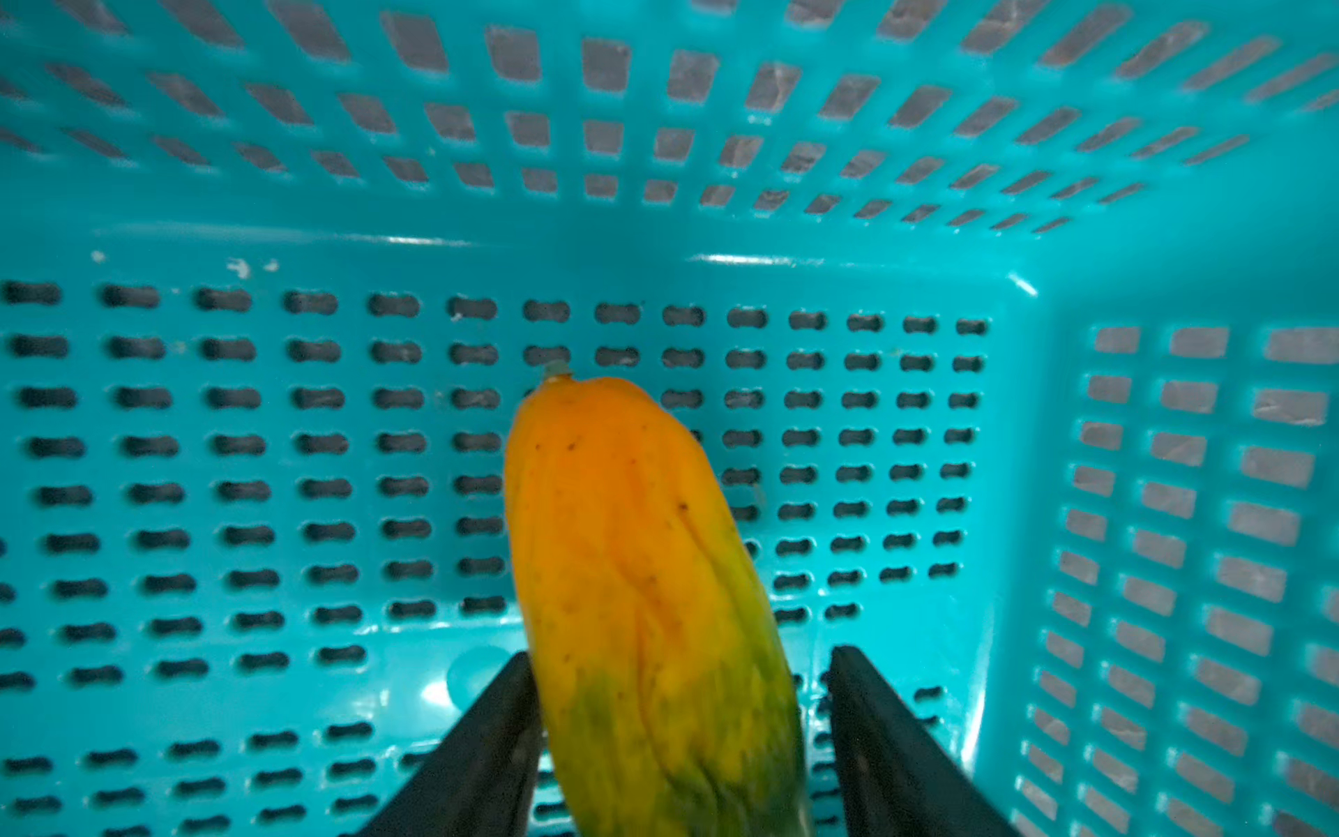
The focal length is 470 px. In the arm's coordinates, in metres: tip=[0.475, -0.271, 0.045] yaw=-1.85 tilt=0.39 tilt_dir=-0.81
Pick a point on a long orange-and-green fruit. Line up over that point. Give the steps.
Long orange-and-green fruit: at (653, 527)
Going straight down, the gripper lands at: (674, 684)
Error right in the image ≈ -0.006 m
Error up in the image ≈ 0.036 m
Image right, in the arm's axes = (cos(yaw), sin(yaw)) = (cos(-1.85), sin(-1.85)) = (-0.276, -0.961)
Image up, in the arm's axes = (-sin(yaw), cos(yaw)) = (0.961, -0.276)
Move = error right · image right + error up · image up = -0.006 · (-0.276, -0.961) + 0.036 · (0.961, -0.276) = (0.036, -0.004) m
Goal = tip + move = (0.475, -0.271) + (0.036, -0.004) = (0.511, -0.275) m
Distance to move = √(0.036² + (-0.004)²) = 0.036 m
Lined up before the move (within 0.02 m)? 0.036 ≥ 0.02, so no
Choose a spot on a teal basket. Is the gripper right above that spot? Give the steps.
Teal basket: at (950, 248)
Going straight down, the gripper lands at: (674, 684)
Error right in the image ≈ 0.068 m
Error up in the image ≈ 0.083 m
Image right, in the arm's axes = (cos(yaw), sin(yaw)) = (cos(-1.85), sin(-1.85)) = (-0.276, -0.961)
Image up, in the arm's axes = (-sin(yaw), cos(yaw)) = (0.961, -0.276)
Move = error right · image right + error up · image up = 0.068 · (-0.276, -0.961) + 0.083 · (0.961, -0.276) = (0.061, -0.088) m
Goal = tip + move = (0.475, -0.271) + (0.061, -0.088) = (0.536, -0.359) m
Distance to move = √(0.061² + (-0.088)²) = 0.107 m
Lined up (within 0.02 m)? 0.107 ≥ 0.02, so no
